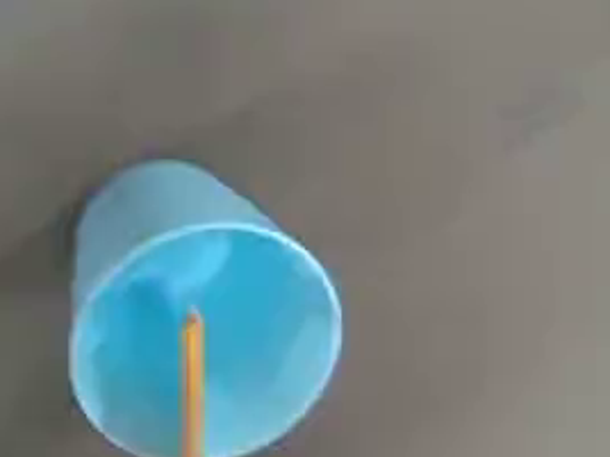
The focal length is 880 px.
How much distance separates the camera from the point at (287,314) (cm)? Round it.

Approx. 27 cm.

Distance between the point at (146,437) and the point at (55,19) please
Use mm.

Approx. 133 mm.

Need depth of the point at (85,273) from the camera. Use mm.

Approx. 242 mm.

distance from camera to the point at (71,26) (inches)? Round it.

Approx. 11 in.

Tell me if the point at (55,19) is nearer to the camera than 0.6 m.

Yes.

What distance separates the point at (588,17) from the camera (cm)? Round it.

Approx. 34 cm.

